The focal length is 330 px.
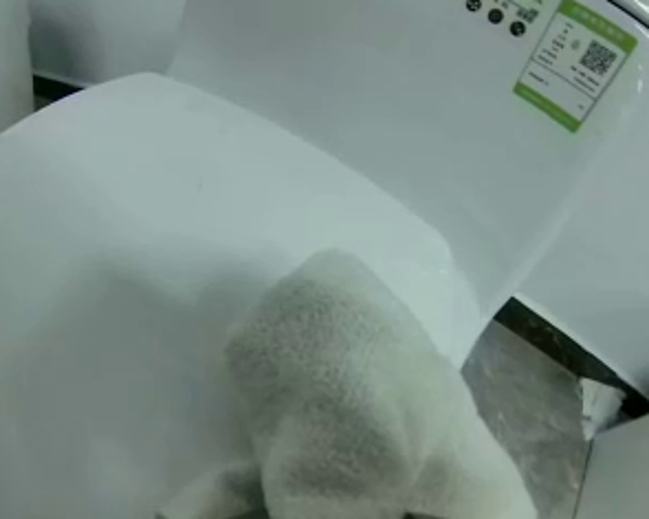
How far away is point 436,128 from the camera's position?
23.9 centimetres

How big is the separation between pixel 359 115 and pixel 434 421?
239 millimetres

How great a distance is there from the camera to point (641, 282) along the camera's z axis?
0.492 metres

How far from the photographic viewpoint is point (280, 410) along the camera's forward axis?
9.2 cm

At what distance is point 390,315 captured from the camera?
0.103 m

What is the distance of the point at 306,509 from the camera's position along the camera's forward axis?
0.234 feet

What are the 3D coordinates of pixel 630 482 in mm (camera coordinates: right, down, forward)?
(631, 410, 410)

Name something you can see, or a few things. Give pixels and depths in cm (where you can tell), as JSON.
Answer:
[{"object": "toilet lid", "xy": [40, 335]}, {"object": "cloth", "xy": [344, 414], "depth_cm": 8.6}]

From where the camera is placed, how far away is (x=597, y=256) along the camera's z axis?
20.87 inches

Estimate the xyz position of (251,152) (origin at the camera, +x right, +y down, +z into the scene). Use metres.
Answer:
(-0.042, -0.063, 0.196)

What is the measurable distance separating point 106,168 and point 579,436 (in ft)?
3.232

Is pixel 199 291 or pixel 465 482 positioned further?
pixel 199 291

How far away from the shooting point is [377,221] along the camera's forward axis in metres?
0.179

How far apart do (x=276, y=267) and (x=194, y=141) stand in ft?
0.339

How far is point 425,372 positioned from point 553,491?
2.544 feet

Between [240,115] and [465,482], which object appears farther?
[240,115]

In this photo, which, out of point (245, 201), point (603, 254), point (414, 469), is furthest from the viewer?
point (603, 254)

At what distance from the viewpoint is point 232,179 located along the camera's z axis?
18.0cm
